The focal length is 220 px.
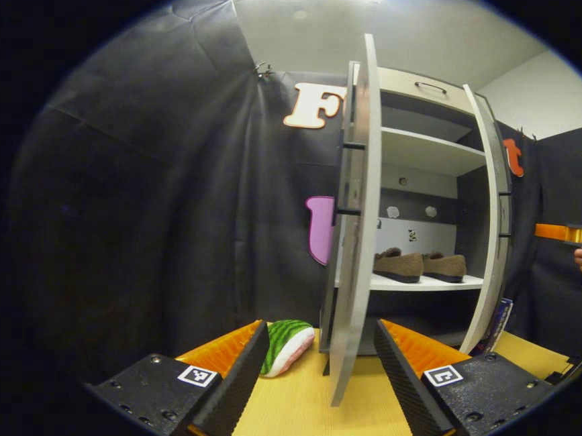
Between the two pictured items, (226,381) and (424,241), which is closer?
(226,381)

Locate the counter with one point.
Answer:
(303,413)

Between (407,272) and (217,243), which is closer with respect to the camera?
(407,272)

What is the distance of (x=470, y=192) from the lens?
0.566 m

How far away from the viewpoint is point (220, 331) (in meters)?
0.640

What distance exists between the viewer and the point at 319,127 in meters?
0.829

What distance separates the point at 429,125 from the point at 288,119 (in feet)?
1.900

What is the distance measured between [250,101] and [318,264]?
0.867 meters

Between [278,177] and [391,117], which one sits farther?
[278,177]

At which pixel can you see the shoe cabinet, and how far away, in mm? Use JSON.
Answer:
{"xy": [424, 118], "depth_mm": 565}

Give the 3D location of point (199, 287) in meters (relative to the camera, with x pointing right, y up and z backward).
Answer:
(-0.298, -0.240, -0.603)

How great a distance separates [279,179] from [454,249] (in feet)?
2.491

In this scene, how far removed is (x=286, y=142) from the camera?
2.762 ft

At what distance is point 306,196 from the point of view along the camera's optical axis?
32.29 inches

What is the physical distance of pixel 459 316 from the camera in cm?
49.2

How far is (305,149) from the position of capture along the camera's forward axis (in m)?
0.828

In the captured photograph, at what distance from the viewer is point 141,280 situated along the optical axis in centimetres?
41.3

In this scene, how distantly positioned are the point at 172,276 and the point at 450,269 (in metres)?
0.760

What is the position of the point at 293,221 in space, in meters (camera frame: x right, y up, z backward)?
(0.007, -0.013, -0.824)
